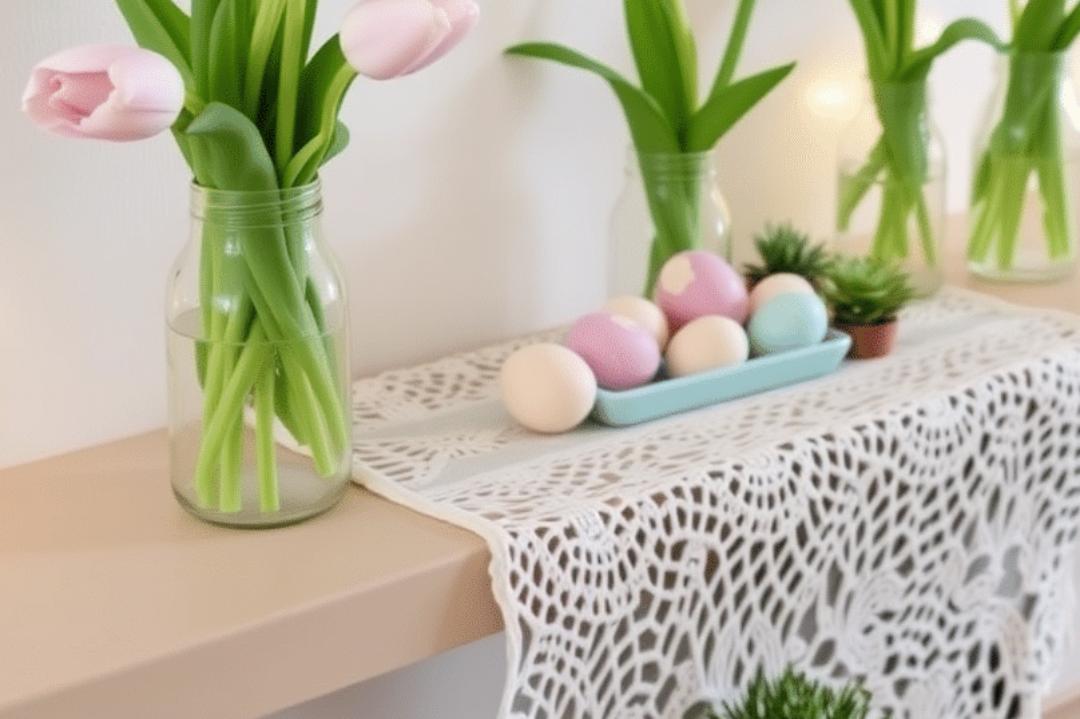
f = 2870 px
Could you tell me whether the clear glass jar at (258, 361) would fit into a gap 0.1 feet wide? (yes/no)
no
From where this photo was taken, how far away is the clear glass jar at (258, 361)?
5 feet
